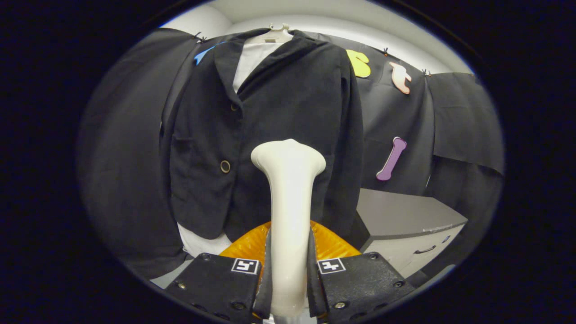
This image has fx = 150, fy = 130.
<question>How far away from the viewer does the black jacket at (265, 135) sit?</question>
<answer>Approx. 23.1 centimeters</answer>
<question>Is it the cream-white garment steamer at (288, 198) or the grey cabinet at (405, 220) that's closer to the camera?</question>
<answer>The cream-white garment steamer</answer>
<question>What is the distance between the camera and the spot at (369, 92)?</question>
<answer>Approx. 61.2 centimeters</answer>
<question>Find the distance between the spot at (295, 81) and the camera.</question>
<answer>Approx. 22.9 centimeters</answer>
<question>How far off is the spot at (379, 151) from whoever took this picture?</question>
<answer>Approx. 69.4 centimeters</answer>
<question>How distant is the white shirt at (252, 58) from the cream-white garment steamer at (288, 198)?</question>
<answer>Approx. 33.2 centimeters</answer>
